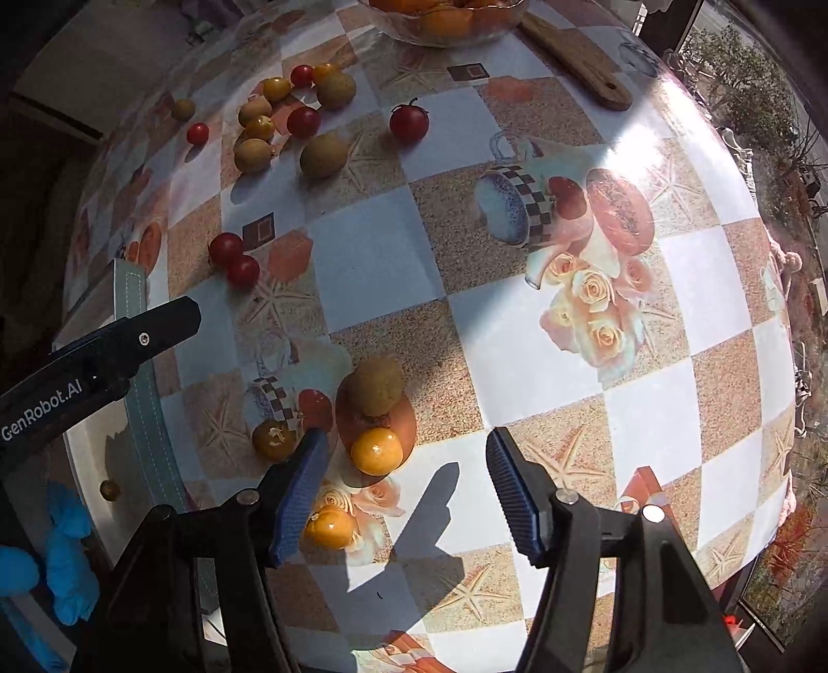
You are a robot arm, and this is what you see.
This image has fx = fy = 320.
How much is the width of the glossy yellow-orange cherry tomato?
That'd be about 2.4 cm.
What's the length of the vector from the rough tan-green round fruit at [376, 386] to the glossy yellow-orange cherry tomato at [376, 450]?
It's about 2.9 cm.
At what distance from the camera does the rough tan-green round fruit appear?
The depth is 13.5 cm.
Let me know the depth of the glossy yellow-orange cherry tomato.
The glossy yellow-orange cherry tomato sits about 13.7 cm away.
